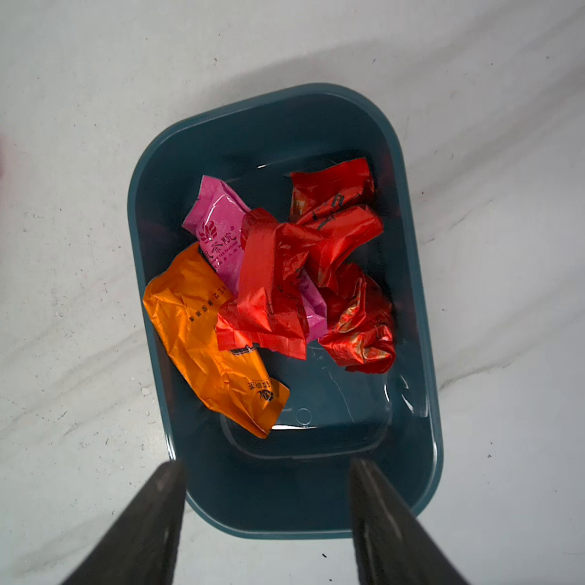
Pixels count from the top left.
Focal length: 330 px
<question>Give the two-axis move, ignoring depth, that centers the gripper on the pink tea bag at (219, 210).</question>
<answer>left by 3.5 cm, up by 3.7 cm</answer>
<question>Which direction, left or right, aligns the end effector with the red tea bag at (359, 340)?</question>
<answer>right</answer>
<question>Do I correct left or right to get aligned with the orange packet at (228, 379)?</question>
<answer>left</answer>
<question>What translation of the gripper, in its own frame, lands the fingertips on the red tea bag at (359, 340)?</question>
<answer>right by 5.3 cm, down by 2.5 cm, forward by 10.3 cm</answer>
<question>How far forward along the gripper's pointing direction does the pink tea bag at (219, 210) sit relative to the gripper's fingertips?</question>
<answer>15.3 cm</answer>
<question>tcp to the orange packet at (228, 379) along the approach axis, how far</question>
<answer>11.3 cm</answer>
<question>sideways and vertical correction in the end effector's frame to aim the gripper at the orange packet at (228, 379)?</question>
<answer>left by 2.9 cm, down by 6.1 cm</answer>
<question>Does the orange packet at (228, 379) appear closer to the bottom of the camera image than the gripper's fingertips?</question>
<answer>no</answer>
